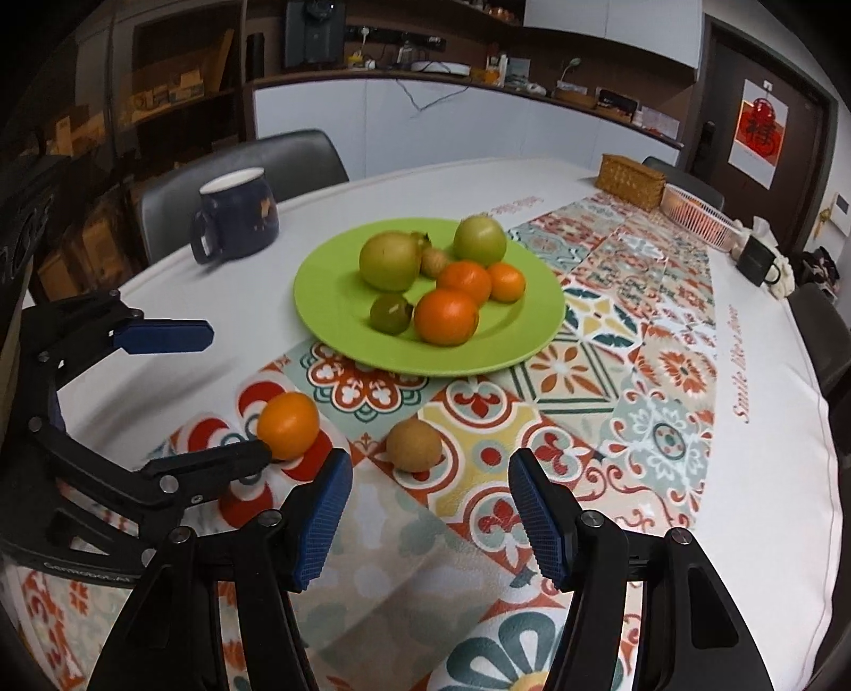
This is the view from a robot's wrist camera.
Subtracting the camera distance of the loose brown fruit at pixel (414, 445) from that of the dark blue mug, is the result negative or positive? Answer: Positive.
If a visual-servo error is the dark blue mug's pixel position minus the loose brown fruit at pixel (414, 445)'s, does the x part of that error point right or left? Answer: Left.
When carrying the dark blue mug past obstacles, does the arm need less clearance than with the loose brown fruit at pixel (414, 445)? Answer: No.
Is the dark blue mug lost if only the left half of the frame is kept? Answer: No.
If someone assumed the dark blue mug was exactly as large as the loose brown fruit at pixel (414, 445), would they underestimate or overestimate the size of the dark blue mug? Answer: Underestimate.
